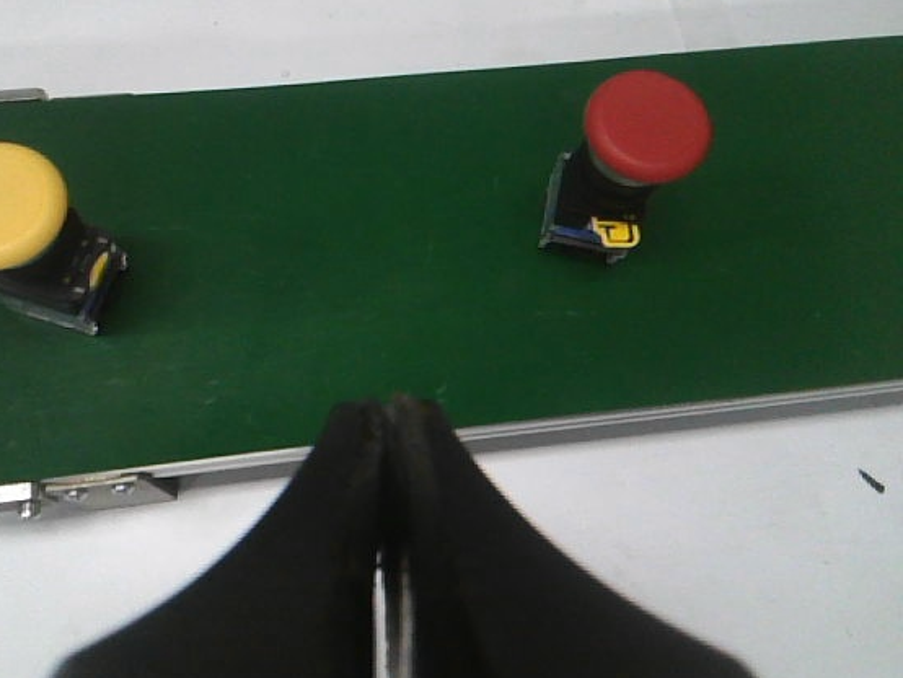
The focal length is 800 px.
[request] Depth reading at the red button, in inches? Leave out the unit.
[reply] 9.5
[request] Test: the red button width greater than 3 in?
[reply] no
